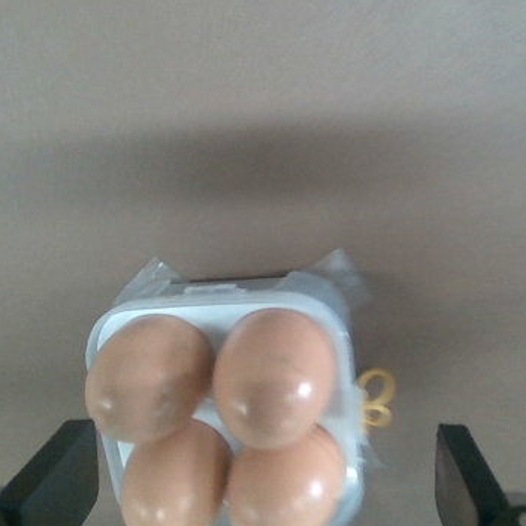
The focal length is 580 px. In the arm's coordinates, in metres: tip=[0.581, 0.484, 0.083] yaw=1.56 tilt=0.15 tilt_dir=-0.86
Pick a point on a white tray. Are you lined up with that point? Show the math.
White tray: at (109, 333)
Spot straight below the gripper: (284, 395)
Error right in the image ≈ -0.068 m
Error up in the image ≈ 0.009 m
Image right, in the arm's axes = (cos(yaw), sin(yaw)) = (cos(1.56), sin(1.56)) = (0.011, 1.000)
Image up, in the arm's axes = (-sin(yaw), cos(yaw)) = (-1.000, 0.011)
Move = error right × image right + error up × image up = -0.068 × (0.011, 1.000) + 0.009 × (-1.000, 0.011) = (-0.010, -0.068) m
Target = tip + move = (0.581, 0.484) + (-0.010, -0.068) = (0.571, 0.416) m
Distance to move = √((-0.010)² + (-0.068)²) = 0.069 m
Lined up (within 0.02 m)? 0.069 ≥ 0.02, so no
